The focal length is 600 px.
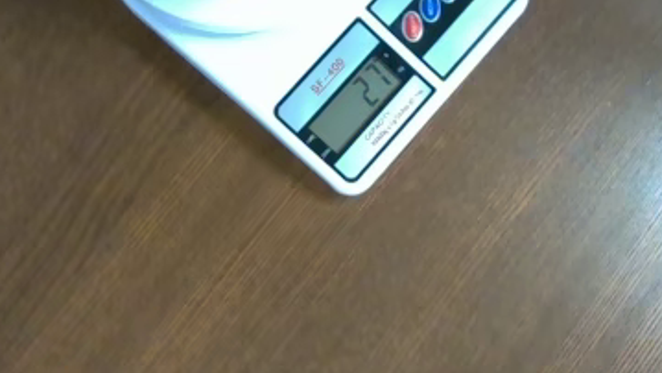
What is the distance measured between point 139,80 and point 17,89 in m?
0.065

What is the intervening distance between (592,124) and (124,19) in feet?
0.869

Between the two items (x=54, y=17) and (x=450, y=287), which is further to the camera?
(x=54, y=17)

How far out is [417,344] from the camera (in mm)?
311

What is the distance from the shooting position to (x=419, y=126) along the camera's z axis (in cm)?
31.4

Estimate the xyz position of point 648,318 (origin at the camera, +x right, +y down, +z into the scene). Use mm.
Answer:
(173, 72, 314)

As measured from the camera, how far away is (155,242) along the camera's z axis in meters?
0.319

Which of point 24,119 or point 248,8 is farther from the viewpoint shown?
point 24,119

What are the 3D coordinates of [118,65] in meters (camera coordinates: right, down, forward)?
(-0.114, -0.065, 0.335)

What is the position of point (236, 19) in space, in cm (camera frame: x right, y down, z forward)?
(-4.6, -8.1, 30.2)

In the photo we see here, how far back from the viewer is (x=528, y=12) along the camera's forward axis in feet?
1.114

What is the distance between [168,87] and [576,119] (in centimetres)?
22.5

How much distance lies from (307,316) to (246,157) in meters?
0.091

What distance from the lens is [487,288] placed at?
0.316 meters

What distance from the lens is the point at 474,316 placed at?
1.029ft

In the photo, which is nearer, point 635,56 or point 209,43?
point 209,43

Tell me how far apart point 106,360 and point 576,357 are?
24.8 cm

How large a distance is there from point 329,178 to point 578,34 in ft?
0.543

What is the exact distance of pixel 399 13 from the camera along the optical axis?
317mm

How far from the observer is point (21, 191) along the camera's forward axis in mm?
324

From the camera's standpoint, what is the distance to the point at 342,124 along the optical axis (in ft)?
1.018
